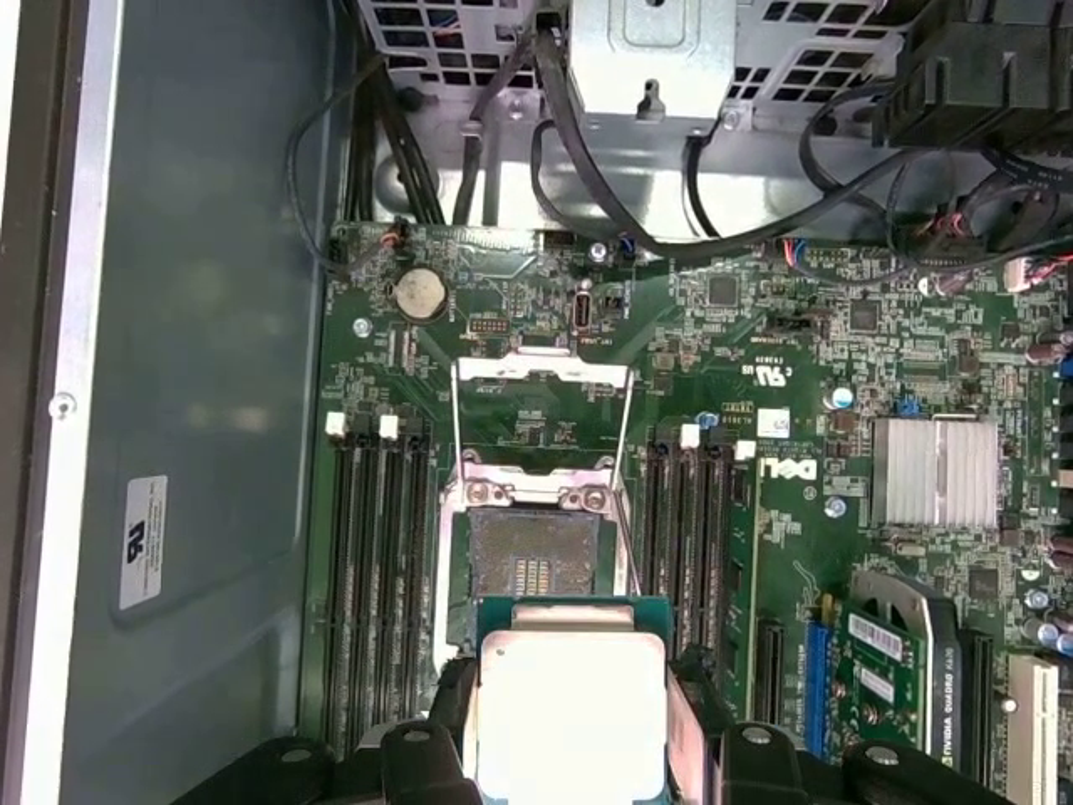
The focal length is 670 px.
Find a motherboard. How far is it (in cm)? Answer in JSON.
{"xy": [743, 440], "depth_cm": 26.9}
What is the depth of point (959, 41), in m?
0.200
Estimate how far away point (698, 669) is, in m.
0.144
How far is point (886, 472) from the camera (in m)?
0.261
